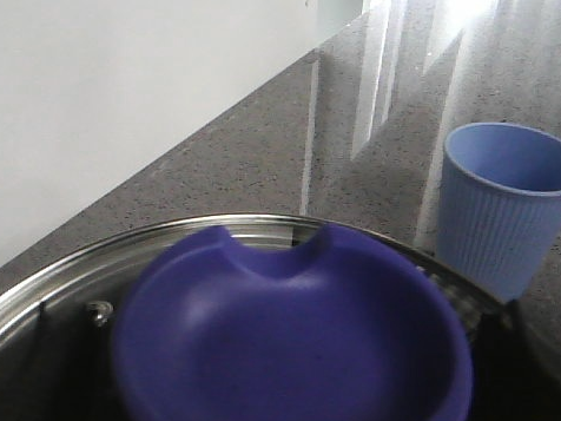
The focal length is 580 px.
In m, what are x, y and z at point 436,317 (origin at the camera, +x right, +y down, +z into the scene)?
(0.025, 0.017, 0.095)

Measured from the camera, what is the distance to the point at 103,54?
0.410 metres

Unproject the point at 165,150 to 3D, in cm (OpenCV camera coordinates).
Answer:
(-10.3, -5.4, 51.8)

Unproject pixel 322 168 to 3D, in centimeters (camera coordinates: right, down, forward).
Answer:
(3.8, -3.8, 51.7)

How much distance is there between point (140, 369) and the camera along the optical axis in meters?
0.086

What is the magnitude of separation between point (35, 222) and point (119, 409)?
352 mm

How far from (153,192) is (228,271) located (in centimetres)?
37.8

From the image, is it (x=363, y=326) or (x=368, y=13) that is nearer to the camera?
(x=363, y=326)

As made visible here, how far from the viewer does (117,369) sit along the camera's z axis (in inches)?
3.37

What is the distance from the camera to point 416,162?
533 millimetres

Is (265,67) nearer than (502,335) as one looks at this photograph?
No

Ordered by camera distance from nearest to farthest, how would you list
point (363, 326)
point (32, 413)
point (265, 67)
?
point (32, 413) < point (363, 326) < point (265, 67)

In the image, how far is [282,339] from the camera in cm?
9.7

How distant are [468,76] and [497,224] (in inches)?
16.71

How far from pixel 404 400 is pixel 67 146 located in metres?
0.374

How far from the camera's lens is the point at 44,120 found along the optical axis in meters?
0.386

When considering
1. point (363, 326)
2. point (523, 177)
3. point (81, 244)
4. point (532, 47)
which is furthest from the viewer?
point (532, 47)

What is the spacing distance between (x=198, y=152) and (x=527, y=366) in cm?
45.7

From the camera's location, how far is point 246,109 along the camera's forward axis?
1.960 feet

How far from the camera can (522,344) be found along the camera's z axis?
0.283 feet

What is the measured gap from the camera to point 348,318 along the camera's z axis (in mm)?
99

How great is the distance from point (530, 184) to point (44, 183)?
32.8 cm

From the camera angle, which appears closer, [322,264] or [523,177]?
[322,264]
